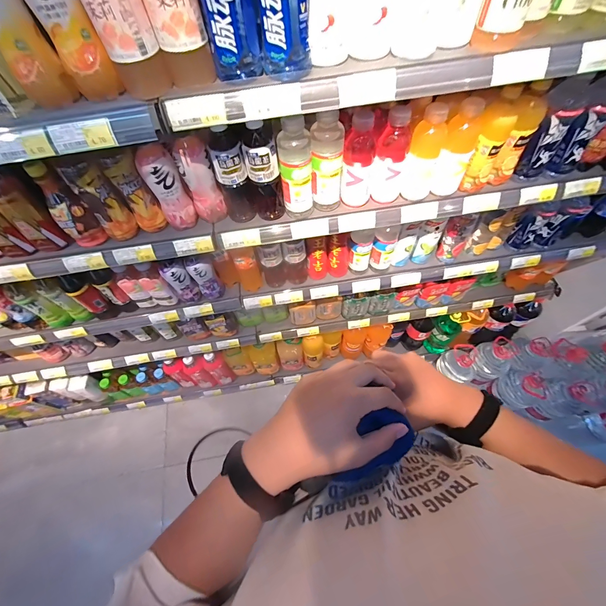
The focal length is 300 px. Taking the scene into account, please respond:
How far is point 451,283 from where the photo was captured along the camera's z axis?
1.042m

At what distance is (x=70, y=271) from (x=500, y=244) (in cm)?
114.2

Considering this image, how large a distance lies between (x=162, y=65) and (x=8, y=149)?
25.4cm

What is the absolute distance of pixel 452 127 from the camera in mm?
587

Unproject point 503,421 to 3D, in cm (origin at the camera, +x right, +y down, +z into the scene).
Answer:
(26.2, 15.5, 39.8)

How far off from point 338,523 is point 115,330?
107.4 cm

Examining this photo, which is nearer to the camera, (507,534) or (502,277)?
(507,534)

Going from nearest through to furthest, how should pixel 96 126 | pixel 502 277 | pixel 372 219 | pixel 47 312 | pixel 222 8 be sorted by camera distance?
1. pixel 222 8
2. pixel 96 126
3. pixel 372 219
4. pixel 47 312
5. pixel 502 277

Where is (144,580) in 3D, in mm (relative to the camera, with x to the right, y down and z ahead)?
(-142, 250, 274)

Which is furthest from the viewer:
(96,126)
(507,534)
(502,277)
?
(502,277)

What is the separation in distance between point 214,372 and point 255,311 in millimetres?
432

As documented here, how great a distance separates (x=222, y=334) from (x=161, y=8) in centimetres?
89.7

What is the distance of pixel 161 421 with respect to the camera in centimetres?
153.4

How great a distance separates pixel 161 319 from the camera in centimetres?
92.5

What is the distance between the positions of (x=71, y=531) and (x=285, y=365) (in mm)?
1255

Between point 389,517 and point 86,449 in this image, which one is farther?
point 86,449

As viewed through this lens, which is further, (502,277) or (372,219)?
(502,277)

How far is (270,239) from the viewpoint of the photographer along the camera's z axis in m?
0.705

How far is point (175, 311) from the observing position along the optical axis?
931mm

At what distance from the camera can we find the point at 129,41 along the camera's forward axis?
383 millimetres

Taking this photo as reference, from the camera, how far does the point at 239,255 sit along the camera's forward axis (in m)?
0.802

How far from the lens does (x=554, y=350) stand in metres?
1.353

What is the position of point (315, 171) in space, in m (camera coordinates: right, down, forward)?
(0.025, -0.268, 0.623)
